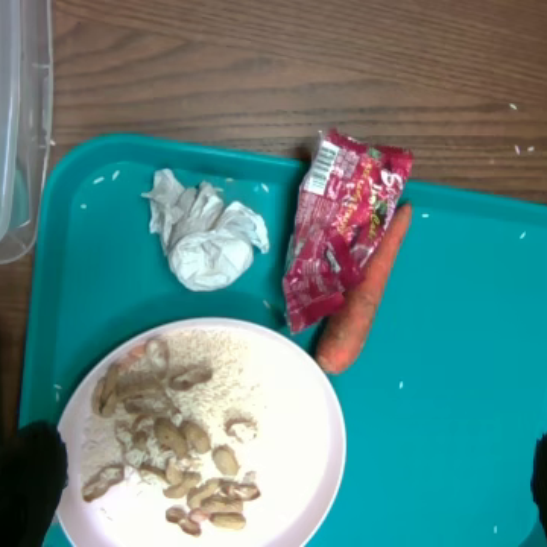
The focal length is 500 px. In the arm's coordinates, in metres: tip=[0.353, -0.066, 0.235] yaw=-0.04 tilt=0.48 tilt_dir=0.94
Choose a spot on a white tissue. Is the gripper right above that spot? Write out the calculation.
White tissue: at (210, 233)
Spot straight below the gripper: (197, 303)
Error right in the image ≈ 0.006 m
Error up in the image ≈ 0.045 m
Image right, in the arm's axes = (cos(yaw), sin(yaw)) = (cos(-0.04), sin(-0.04)) = (0.999, -0.040)
Image up, in the arm's axes = (-sin(yaw), cos(yaw)) = (0.040, 0.999)
Move = error right × image right + error up × image up = 0.006 × (0.999, -0.040) + 0.045 × (0.040, 0.999) = (0.008, 0.045) m
Goal = tip + move = (0.353, -0.066) + (0.008, 0.045) = (0.361, -0.021) m
Length of the move = √(0.008² + 0.045²) = 0.046 m
Lined up (within 0.02 m)? 0.046 ≥ 0.02, so no
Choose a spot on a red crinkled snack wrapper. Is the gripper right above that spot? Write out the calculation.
Red crinkled snack wrapper: at (351, 189)
Spot straight below the gripper: (197, 303)
Error right in the image ≈ 0.096 m
Error up in the image ≈ 0.075 m
Image right, in the arm's axes = (cos(yaw), sin(yaw)) = (cos(-0.04), sin(-0.04)) = (0.999, -0.040)
Image up, in the arm's axes = (-sin(yaw), cos(yaw)) = (0.040, 0.999)
Move = error right × image right + error up × image up = 0.096 × (0.999, -0.040) + 0.075 × (0.040, 0.999) = (0.099, 0.071) m
Goal = tip + move = (0.353, -0.066) + (0.099, 0.071) = (0.452, 0.005) m
Length of the move = √(0.099² + 0.071²) = 0.122 m
Lined up (within 0.02 m)? 0.122 ≥ 0.02, so no
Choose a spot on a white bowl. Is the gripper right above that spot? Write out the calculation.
White bowl: at (111, 521)
Spot straight below the gripper: (197, 303)
Error right in the image ≈ -0.055 m
Error up in the image ≈ -0.140 m
Image right, in the arm's axes = (cos(yaw), sin(yaw)) = (cos(-0.04), sin(-0.04)) = (0.999, -0.040)
Image up, in the arm's axes = (-sin(yaw), cos(yaw)) = (0.040, 0.999)
Move = error right × image right + error up × image up = -0.055 × (0.999, -0.040) + (-0.140) × (0.040, 0.999) = (-0.061, -0.138) m
Goal = tip + move = (0.353, -0.066) + (-0.061, -0.138) = (0.292, -0.204) m
Length of the move = √((-0.061)² + (-0.138)²) = 0.151 m
Lined up (within 0.02 m)? 0.151 ≥ 0.02, so no
